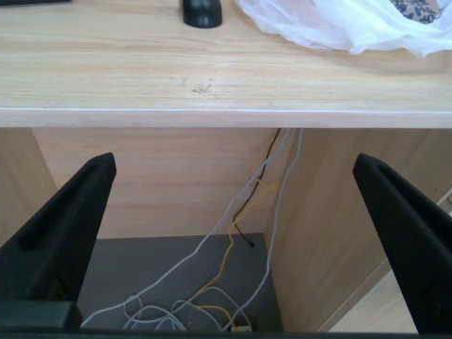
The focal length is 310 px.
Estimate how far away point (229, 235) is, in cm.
123.4
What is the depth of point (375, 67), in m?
0.334
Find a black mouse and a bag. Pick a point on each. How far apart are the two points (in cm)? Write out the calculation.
Black mouse: at (199, 15), depth ≈ 37.7 cm
Bag: at (353, 26), depth ≈ 31.5 cm
Gap across the image ≈ 16.8 cm
Depth gap = 37.7 - 31.5 = 6.2 cm
Straight-line distance = √(gap across the image² + depth gap²) = √(16.8² + 6.2²) = 17.9 cm
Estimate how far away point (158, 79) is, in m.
0.291
